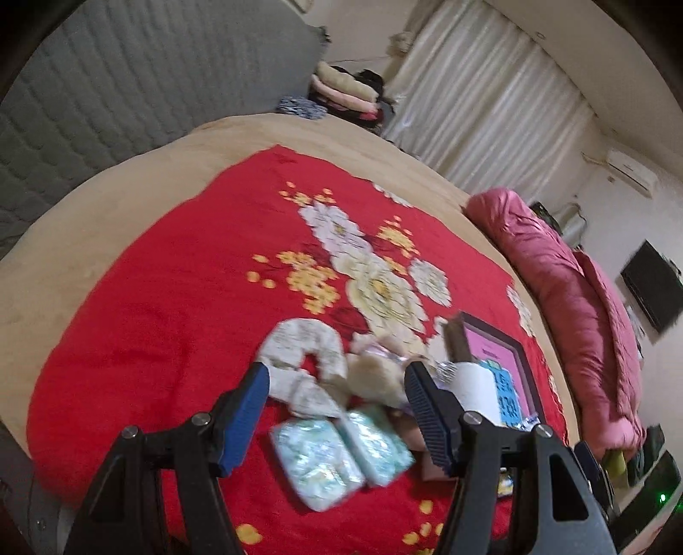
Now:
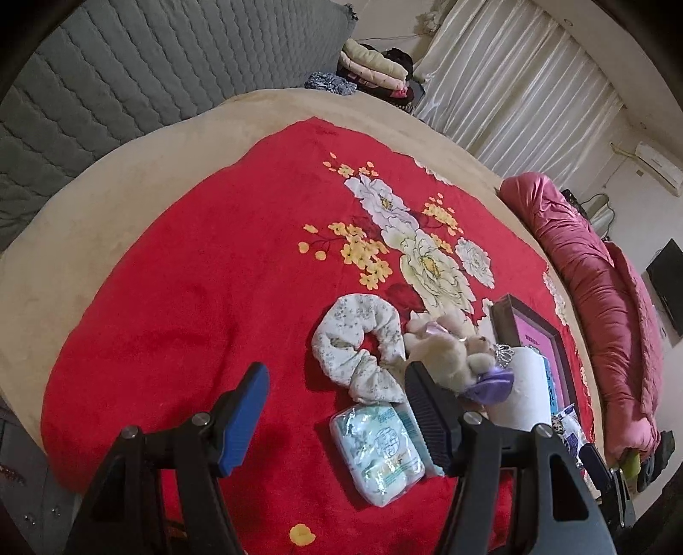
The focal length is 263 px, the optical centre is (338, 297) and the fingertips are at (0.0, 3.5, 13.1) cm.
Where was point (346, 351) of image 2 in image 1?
[285, 371]
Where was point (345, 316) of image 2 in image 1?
[284, 339]
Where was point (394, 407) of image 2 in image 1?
[331, 421]
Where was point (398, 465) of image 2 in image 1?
[336, 475]
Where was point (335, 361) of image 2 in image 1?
[273, 379]
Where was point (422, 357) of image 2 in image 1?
[354, 375]
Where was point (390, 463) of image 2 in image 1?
[328, 472]
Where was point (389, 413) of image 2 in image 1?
[324, 426]
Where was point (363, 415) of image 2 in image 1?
[299, 428]
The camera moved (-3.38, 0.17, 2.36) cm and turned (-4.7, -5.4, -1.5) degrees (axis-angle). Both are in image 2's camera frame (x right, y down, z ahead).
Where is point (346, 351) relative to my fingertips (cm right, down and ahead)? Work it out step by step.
In image 1: (285, 371)
Lens distortion: too large to triangulate
Depth ≈ 20.7 cm
Right of the camera = (x - centre x) × depth / focal length = (346 - 338) × 20.7 / 263 = 0.6 cm
Down from the camera = (y - centre y) × depth / focal length = (351 - 297) × 20.7 / 263 = 4.3 cm
Offset = (right, down, depth) - fingertips = (0.6, 4.3, 20.7) - (0.0, 3.5, 13.1) = (0.6, 0.8, 7.6) cm
If I closed now, would that point be between the fingertips? no
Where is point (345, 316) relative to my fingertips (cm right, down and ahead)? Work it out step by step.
In image 1: (284, 339)
Lens distortion: small
Corrected for the turn = (284, 339) rotated by (4.7, 5.4, 1.5) degrees = (309, 316)
Shift in x = 309 - 345 = -36 px
Pixels from centre = 309 - 338 = -29 px
Depth = (focal length × move right - pixels from centre × move ahead) / shift = (263 × (-3.38) - (-29) × 2.36) / (-36) = (-888.94 - (-68.44)) / (-36) = -820.5 / (-36) = 22.8 cm
Right of the camera = (x - centre x) × depth / focal length = (345 - 338) × 22.8 / 263 = 0.6 cm
Down from the camera = (y - centre y) × depth / focal length = (316 - 297) × 22.8 / 263 = 1.6 cm
Offset = (right, down, depth) - fingertips = (0.6, 1.6, 22.8) - (0.0, 3.5, 13.1) = (0.6, -1.9, 9.7) cm
If I closed now, would that point be between the fingertips? no
